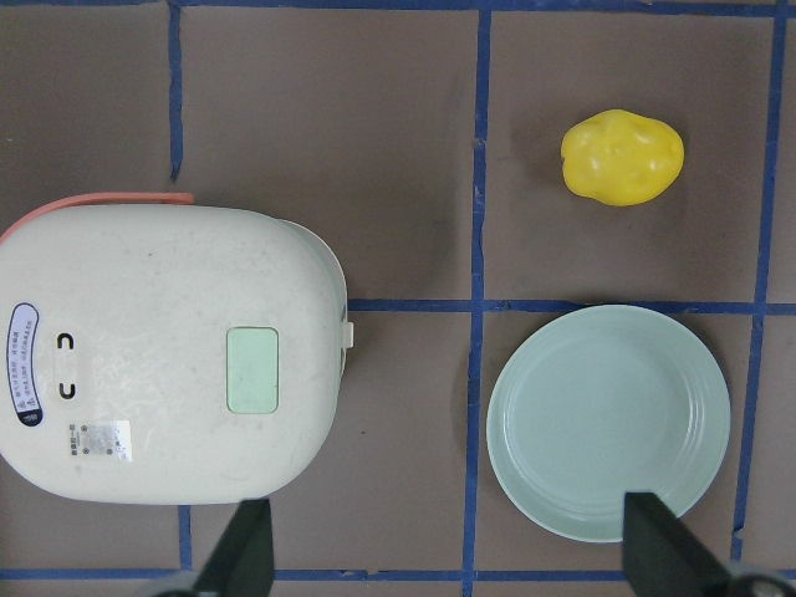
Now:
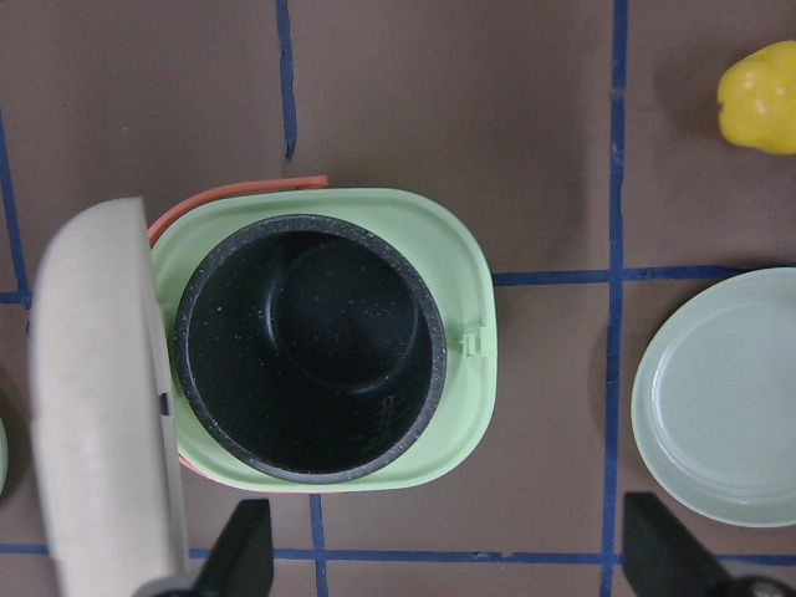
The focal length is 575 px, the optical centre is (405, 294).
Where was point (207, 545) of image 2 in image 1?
[66, 568]
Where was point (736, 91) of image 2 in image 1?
[575, 148]
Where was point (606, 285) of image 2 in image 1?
[468, 314]
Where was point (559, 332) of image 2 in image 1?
[425, 357]
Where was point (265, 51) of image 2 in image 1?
[156, 77]
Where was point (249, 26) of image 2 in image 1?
[141, 53]
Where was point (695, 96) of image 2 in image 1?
[546, 150]
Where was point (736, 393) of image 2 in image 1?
[580, 416]
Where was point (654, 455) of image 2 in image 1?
[508, 473]
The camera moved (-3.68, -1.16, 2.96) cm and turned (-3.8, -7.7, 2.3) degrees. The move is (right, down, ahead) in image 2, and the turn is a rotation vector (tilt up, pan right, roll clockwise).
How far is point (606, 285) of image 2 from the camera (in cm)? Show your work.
Match in image 1: (468, 314)
Lens distortion: small
Corrected for the turn = (468, 314) rotated by (3.8, 7.7, -2.3) degrees = (548, 272)
Shift in x = 548 - 606 = -58 px
Pixels from centre = 548 - 405 = 143 px
Depth = (focal length * move right - pixels from centre * move ahead) / shift = (575 * (-3.68) - 143 * 2.96) / (-58) = (-2116 - 423.28) / (-58) = -2539.28 / (-58) = 43.8 cm
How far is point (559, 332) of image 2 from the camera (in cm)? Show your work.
Match in image 1: (425, 357)
Lens distortion: small
Corrected for the turn = (425, 357) rotated by (3.8, 7.7, -2.3) degrees = (505, 317)
Shift in x = 505 - 559 = -54 px
Pixels from centre = 505 - 405 = 100 px
Depth = (focal length * move right - pixels from centre * move ahead) / shift = (575 * (-3.68) - 100 * 2.96) / (-54) = (-2116 - 296) / (-54) = -2412 / (-54) = 44.7 cm
